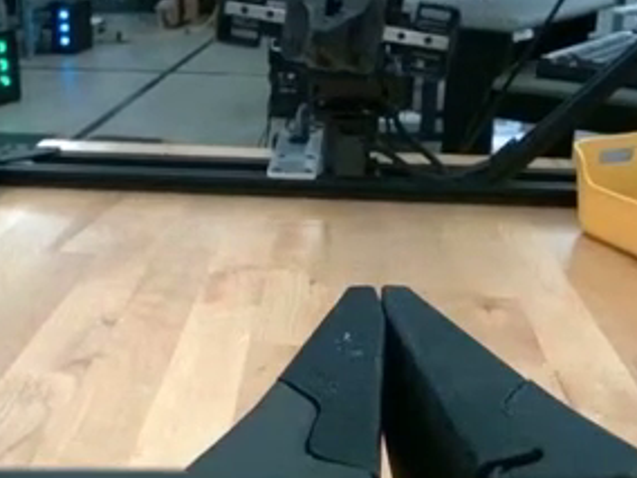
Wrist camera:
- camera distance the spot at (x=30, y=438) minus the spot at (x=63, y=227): -27 centimeters
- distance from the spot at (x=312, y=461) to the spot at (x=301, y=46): 51 centimeters
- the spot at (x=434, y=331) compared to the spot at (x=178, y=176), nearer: The spot at (x=434, y=331)
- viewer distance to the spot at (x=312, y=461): 6 centimeters
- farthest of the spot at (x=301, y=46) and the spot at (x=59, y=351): The spot at (x=301, y=46)
